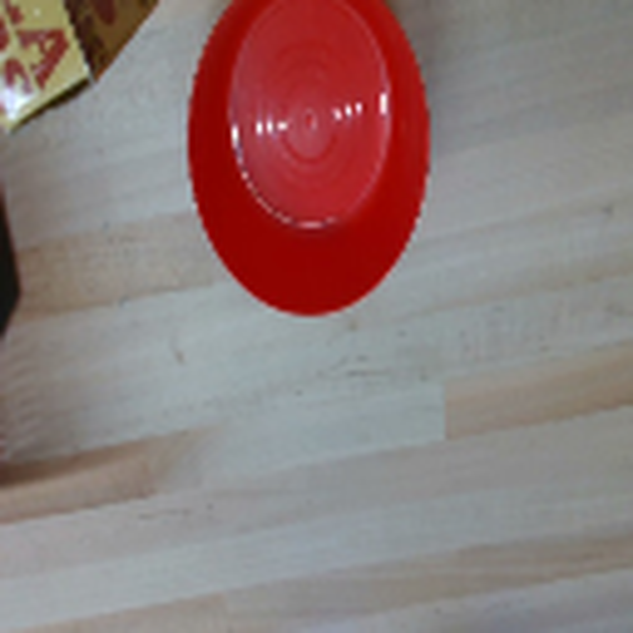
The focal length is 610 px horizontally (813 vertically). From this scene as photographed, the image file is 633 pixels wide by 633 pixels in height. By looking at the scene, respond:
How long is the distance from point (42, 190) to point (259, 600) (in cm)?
26.0

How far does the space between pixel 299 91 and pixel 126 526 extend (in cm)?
25.5

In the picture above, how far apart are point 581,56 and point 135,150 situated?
240 millimetres

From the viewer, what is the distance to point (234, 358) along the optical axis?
1.250 feet

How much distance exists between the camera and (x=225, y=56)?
0.310m

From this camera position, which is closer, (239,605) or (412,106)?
(412,106)

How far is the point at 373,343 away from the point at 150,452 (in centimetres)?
15.7

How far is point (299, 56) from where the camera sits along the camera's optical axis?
32.0cm

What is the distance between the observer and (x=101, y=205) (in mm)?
347

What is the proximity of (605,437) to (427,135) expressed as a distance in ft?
0.689

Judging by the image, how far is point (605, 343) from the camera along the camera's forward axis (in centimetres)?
37.9

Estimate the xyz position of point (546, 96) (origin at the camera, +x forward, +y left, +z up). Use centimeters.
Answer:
(32.9, -12.2, 8.7)

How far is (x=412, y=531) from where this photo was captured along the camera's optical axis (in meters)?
0.430

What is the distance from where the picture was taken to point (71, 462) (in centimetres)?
40.8

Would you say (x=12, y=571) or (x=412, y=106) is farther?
(x=12, y=571)

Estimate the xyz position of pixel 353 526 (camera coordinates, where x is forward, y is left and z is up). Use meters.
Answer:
(0.428, -0.025, -0.111)

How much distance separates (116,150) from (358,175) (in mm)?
134

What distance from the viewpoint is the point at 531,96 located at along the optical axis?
1.077ft

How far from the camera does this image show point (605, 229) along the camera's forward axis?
35.4cm

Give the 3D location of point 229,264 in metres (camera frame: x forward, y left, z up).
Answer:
(0.318, 0.046, 0.020)

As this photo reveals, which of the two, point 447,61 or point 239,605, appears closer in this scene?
point 447,61
